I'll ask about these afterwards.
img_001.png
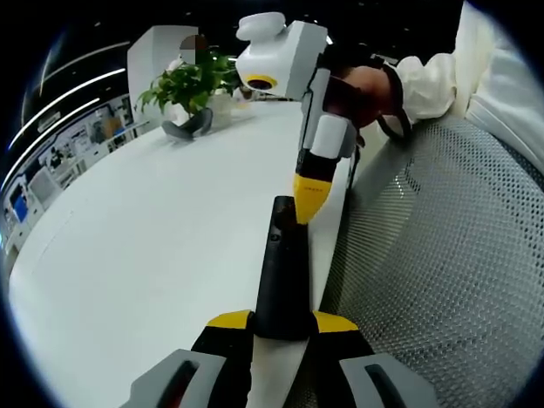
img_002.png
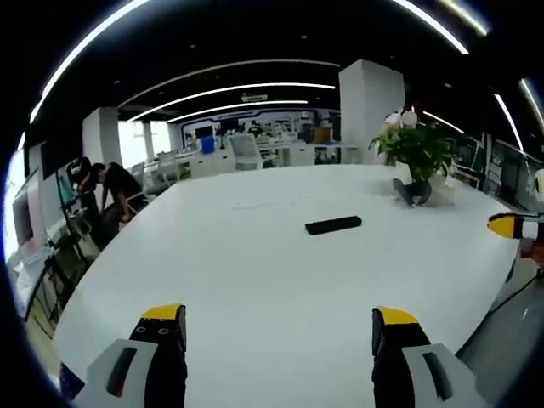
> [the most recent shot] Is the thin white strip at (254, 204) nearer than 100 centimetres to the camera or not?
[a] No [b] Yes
[b] Yes
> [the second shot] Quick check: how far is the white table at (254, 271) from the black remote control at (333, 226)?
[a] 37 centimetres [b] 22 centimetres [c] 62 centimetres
[b] 22 centimetres
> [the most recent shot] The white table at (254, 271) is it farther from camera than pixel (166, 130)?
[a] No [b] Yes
[a] No
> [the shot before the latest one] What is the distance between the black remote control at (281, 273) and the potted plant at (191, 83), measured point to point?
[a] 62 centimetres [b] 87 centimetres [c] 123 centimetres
[a] 62 centimetres
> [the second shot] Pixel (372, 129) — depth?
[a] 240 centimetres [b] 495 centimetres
[a] 240 centimetres
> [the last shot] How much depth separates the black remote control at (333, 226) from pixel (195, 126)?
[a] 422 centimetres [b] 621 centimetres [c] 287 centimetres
[a] 422 centimetres
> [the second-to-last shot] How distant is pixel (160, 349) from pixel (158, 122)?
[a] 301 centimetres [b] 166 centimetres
[a] 301 centimetres
